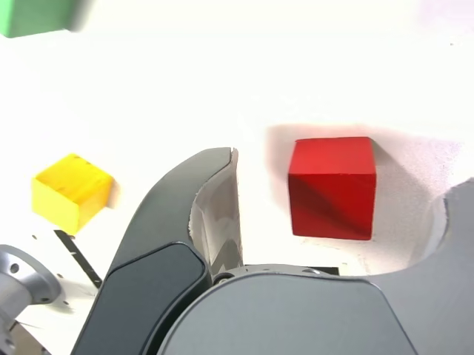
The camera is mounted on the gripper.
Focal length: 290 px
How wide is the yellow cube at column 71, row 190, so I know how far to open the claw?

2.1 in

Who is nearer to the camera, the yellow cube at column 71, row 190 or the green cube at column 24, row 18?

The green cube

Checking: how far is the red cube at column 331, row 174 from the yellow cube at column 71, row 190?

7.2 in

